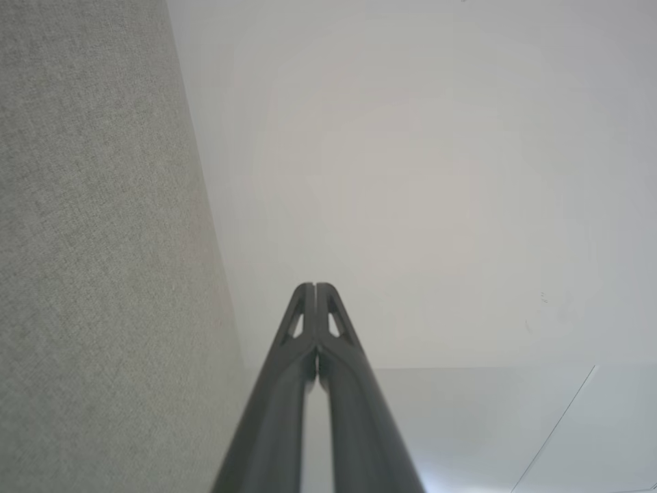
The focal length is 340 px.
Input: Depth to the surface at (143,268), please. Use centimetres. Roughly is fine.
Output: ~24 centimetres
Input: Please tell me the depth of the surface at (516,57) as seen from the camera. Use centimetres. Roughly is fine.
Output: ~42 centimetres
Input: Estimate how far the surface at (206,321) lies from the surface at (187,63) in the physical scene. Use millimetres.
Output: ~390 millimetres
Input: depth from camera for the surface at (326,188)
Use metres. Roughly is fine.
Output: ~0.58 metres
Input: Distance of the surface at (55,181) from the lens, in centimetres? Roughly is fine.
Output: ~16 centimetres
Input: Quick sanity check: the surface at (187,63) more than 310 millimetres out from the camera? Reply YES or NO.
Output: YES
